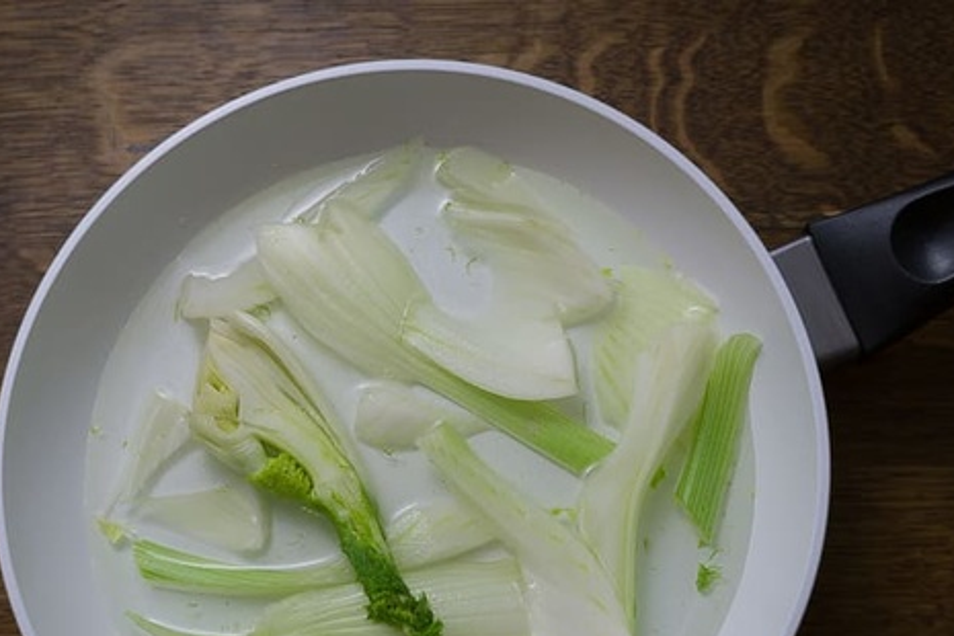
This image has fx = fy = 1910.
Please tell me the depth of the white pan interior seen at x=146, y=253 as seen from the camera.
a. 56.5 centimetres
b. 118.6 centimetres
c. 249.0 centimetres
d. 522.7 centimetres
a.
